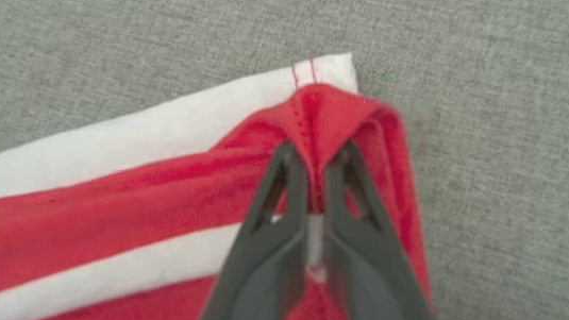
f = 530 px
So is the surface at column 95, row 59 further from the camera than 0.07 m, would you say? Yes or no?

yes

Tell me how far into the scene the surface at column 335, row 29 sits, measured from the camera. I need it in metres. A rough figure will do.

around 0.14 m

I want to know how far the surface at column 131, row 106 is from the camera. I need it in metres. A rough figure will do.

around 0.15 m

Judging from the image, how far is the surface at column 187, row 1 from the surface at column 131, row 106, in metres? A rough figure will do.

around 0.04 m

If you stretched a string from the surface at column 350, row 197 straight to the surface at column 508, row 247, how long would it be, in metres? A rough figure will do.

around 0.05 m

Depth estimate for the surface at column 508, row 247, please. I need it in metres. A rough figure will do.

around 0.12 m

